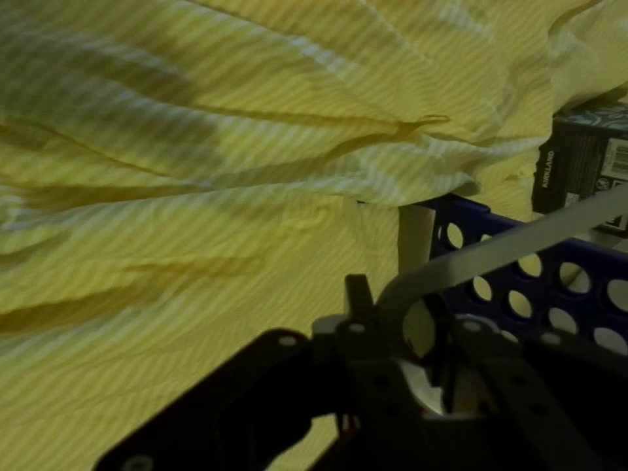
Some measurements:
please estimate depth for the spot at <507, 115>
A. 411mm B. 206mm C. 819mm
A
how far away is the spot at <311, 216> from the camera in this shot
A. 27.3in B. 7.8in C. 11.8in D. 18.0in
C
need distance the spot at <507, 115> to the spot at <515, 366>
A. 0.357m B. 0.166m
A
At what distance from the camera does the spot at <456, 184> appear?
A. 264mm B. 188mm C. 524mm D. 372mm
D
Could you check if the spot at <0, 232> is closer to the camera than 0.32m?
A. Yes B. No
A
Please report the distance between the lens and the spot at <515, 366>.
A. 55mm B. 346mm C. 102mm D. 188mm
C
